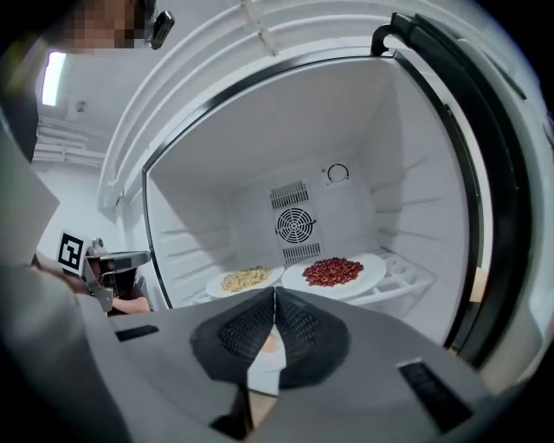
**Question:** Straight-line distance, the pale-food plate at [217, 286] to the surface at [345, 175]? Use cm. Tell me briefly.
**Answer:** Roughly 34.3 centimeters in a straight line.

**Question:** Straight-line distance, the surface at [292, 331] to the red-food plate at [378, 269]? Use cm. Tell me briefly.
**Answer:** Roughly 14.8 centimeters in a straight line.

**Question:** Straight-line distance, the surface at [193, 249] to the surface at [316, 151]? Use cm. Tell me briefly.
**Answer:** Roughly 31.6 centimeters in a straight line.

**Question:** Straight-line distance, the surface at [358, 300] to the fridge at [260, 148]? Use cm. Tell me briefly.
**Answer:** Roughly 24.7 centimeters in a straight line.

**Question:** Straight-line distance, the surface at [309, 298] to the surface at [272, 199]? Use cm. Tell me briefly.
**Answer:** Roughly 25.9 centimeters in a straight line.

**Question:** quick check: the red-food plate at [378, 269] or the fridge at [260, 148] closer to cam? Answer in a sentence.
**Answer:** I'd say the red-food plate.

